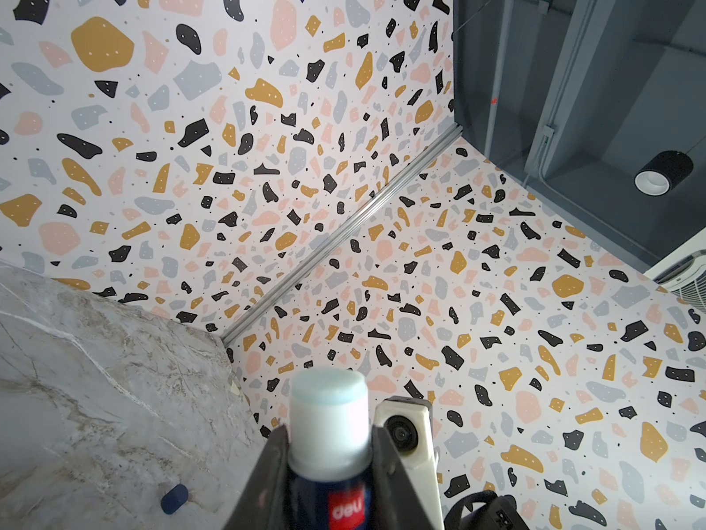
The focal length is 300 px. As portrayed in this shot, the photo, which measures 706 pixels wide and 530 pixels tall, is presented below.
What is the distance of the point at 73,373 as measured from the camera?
0.40 m

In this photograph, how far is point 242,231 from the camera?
0.70 m

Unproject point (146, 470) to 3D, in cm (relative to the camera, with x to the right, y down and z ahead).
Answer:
(-29.8, 27.6, 39.5)

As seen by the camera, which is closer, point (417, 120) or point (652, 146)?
point (417, 120)

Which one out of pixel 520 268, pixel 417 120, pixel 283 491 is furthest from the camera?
pixel 417 120

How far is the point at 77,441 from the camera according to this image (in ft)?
1.13

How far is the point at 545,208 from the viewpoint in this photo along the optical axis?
836mm

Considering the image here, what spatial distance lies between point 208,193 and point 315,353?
476 mm

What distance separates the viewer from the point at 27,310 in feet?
1.31

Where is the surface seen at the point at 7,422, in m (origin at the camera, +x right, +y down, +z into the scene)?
(-0.385, 0.163, 0.296)

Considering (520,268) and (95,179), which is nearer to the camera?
(95,179)

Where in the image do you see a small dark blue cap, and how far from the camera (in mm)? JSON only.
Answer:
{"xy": [175, 498], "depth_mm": 385}

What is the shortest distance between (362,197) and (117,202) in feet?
1.96

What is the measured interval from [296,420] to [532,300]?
2.684 feet

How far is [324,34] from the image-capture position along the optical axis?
554 millimetres

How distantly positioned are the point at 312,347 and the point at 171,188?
510mm

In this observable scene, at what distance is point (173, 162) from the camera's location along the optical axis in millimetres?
517

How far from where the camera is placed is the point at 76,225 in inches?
18.75
